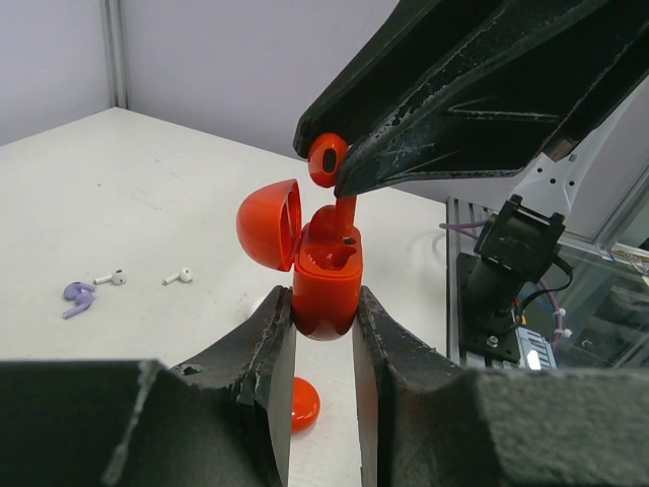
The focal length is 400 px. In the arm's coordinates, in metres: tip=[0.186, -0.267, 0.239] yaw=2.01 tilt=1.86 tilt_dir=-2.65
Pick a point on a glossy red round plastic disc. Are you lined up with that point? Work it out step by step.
Glossy red round plastic disc: pixel (305, 395)
Going straight down, the gripper lands at: (325, 295)
Error right in the image: about 0.017 m (as if seen from straight overhead; perspective puts the point's pixel left of the landing spot)
Error up in the image: about 0.102 m (as if seen from straight overhead; perspective puts the point's pixel below the landing spot)
Image right, in the arm's axes = (cos(yaw), sin(yaw)) = (cos(2.01), sin(2.01)) = (-0.425, 0.905)
Image up, in the arm's axes = (-sin(yaw), cos(yaw)) = (-0.905, -0.425)
Move = error right * image right + error up * image up = 0.017 * (-0.425, 0.905) + 0.102 * (-0.905, -0.425) = (-0.100, -0.028) m
Target = tip + move = (0.186, -0.267) + (-0.100, -0.028) = (0.086, -0.295) m
Length of the move = sqrt((-0.100)^2 + (-0.028)^2) = 0.104 m
Lined up (within 0.02 m)? 0.104 >= 0.02, so no
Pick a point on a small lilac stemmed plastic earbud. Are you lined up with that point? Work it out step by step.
Small lilac stemmed plastic earbud: pixel (77, 291)
Going straight down, the gripper lands at: (325, 295)
Error right in the image: about -0.220 m
Error up in the image: about 0.188 m
Image right, in the arm's axes = (cos(yaw), sin(yaw)) = (cos(2.01), sin(2.01)) = (-0.425, 0.905)
Image up, in the arm's axes = (-sin(yaw), cos(yaw)) = (-0.905, -0.425)
Move = error right * image right + error up * image up = -0.220 * (-0.425, 0.905) + 0.188 * (-0.905, -0.425) = (-0.077, -0.279) m
Target = tip + move = (0.186, -0.267) + (-0.077, -0.279) = (0.109, -0.546) m
Length of the move = sqrt((-0.077)^2 + (-0.279)^2) = 0.289 m
Lined up (within 0.02 m)? 0.289 >= 0.02, so no
